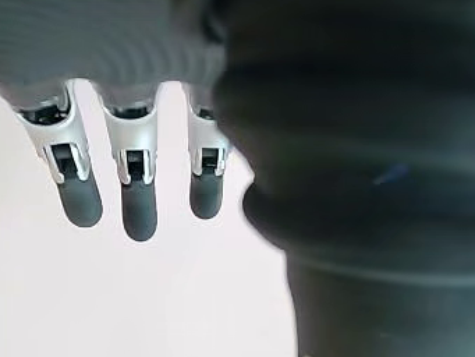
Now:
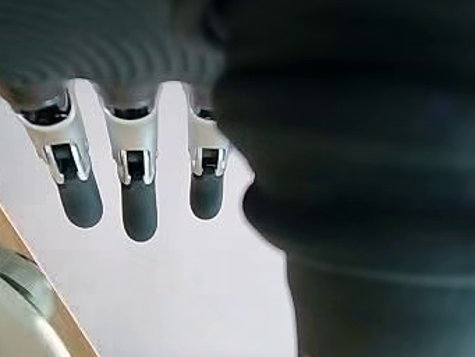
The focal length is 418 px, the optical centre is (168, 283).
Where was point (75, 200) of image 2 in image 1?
on the gripper
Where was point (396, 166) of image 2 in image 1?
on the gripper
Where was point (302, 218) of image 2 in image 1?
on the gripper
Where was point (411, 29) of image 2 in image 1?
on the gripper
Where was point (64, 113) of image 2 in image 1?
on the gripper
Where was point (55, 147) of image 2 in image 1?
on the gripper
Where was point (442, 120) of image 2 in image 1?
on the gripper
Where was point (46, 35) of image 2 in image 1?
on the gripper
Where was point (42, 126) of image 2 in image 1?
on the gripper
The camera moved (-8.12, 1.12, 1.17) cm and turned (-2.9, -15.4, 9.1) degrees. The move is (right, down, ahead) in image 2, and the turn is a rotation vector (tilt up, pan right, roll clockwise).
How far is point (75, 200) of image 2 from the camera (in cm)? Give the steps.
Match in image 1: it moves with the camera, so can't triangulate
Depth by eye ~ 14.7 cm
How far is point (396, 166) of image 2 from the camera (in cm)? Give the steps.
Match in image 1: it moves with the camera, so can't triangulate
Depth by eye ~ 4.8 cm
